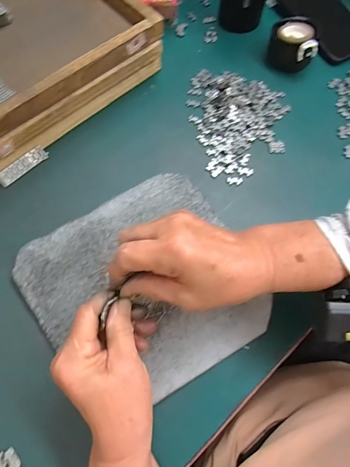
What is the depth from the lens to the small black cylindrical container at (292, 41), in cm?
44.5
